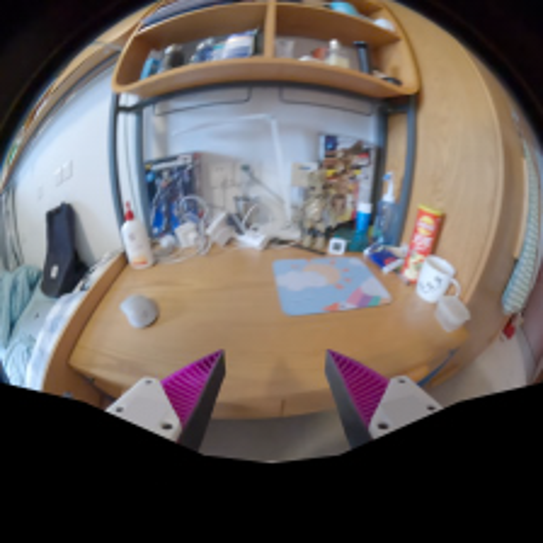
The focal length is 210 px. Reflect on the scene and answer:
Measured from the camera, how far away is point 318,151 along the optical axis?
2.026 ft

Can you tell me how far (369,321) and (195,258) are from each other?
45.8 centimetres

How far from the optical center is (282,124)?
22.33 inches

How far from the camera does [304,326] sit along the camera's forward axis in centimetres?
35.1

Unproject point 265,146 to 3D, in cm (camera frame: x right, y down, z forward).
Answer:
(-2.1, -40.1, 60.3)

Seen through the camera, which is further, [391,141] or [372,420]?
[391,141]

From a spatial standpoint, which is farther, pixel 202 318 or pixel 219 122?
pixel 219 122

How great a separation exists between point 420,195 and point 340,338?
1.552 feet

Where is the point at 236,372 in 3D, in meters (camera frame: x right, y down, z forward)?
(-0.050, 0.142, 0.271)

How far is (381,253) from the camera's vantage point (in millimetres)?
560

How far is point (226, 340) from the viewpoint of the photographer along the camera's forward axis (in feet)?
1.050

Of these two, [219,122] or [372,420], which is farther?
[219,122]

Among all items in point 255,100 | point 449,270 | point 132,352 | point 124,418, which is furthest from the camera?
point 255,100

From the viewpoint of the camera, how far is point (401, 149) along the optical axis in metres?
0.498

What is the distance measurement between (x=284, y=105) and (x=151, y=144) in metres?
0.467

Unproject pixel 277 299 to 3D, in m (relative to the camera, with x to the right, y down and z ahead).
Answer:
(0.011, 0.056, 0.412)

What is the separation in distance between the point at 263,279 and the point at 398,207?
47.9 centimetres

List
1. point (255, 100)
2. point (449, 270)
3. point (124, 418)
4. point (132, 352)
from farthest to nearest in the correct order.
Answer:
point (255, 100) → point (449, 270) → point (132, 352) → point (124, 418)

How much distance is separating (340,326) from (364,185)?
0.533m

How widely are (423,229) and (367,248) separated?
207mm

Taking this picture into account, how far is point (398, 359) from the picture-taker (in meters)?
0.271

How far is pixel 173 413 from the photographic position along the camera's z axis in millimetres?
69

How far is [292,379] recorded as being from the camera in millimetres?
262
